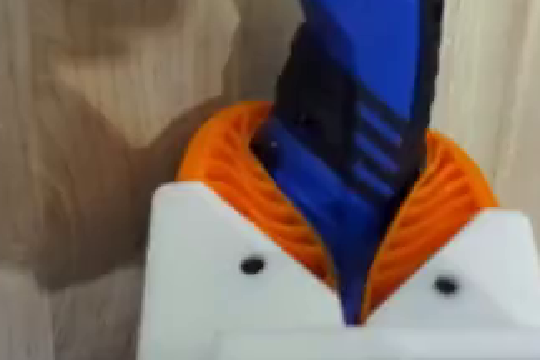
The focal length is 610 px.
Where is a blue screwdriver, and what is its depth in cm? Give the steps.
Position in the image: (351, 125)
Opposite edges: (268, 119), (422, 146)
Span in pixels = sqrt((422 - 268)**2 + (146 - 119)**2) = 156 px
True span ~ 4.4 cm
Depth = focal length * true span / span in pixels = 610 * 4.4 / 156 = 17.2 cm
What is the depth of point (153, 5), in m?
0.17
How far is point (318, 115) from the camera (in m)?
0.17
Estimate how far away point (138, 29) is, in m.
0.17
